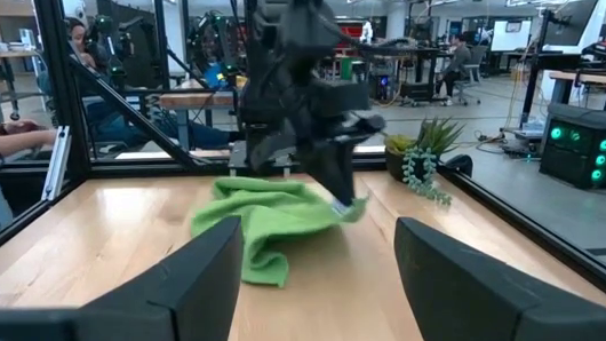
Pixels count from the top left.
What distance is the spot at (413, 324) from the camera at?
A) 35 cm
B) 9 cm
C) 69 cm
D) 18 cm
-> A
the spot at (170, 117) or the spot at (502, 185) nearer to camera
A) the spot at (170, 117)
B) the spot at (502, 185)
-> A
The spot at (557, 196) closer than the spot at (379, 271)?
A) Yes
B) No
-> B
For this image, is the camera closer to the spot at (294, 147) or not, when compared with the spot at (573, 106)?
A) No
B) Yes
-> B
Using depth, how far is the spot at (573, 106) from the spot at (170, 117)?
A) 183 cm
B) 319 cm
C) 974 cm
D) 558 cm
-> B
